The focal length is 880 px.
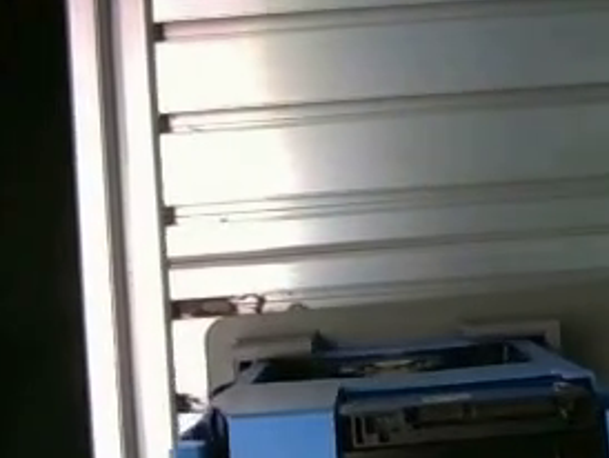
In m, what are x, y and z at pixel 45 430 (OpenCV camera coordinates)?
(-0.349, 0.273, 1.227)

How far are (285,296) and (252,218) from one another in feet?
0.118

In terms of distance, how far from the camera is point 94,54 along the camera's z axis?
38.3cm

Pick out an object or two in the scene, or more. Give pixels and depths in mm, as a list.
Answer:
- disk (418, 432): 217 mm

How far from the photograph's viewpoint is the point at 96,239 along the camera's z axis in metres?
0.383

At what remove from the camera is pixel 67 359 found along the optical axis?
1.228 metres

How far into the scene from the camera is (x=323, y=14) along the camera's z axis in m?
0.379

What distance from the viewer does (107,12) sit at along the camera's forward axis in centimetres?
39.3

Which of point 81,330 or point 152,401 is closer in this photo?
point 152,401

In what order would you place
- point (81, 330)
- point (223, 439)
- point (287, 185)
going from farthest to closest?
point (81, 330)
point (287, 185)
point (223, 439)

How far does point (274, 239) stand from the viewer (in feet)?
1.240

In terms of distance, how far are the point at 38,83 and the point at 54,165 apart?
0.118 metres

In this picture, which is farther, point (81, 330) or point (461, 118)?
point (81, 330)

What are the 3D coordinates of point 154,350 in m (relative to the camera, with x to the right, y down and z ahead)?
(-0.063, 0.051, 0.380)

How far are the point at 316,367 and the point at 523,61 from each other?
162mm

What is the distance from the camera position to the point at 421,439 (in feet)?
0.712

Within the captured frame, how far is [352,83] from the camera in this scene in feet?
1.236

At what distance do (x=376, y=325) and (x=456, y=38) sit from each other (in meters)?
0.127
